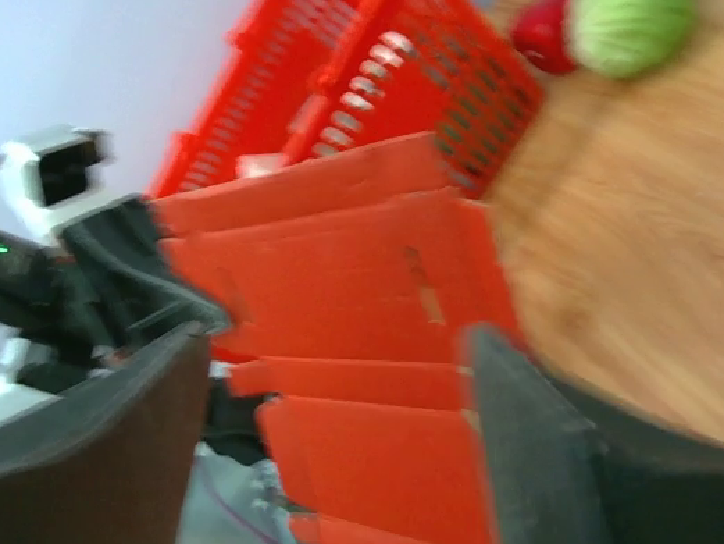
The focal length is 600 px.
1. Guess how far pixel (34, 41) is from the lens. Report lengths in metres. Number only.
0.669
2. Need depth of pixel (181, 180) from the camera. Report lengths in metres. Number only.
0.774
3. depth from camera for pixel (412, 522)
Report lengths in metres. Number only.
0.307
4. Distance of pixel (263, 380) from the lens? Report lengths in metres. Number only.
0.338
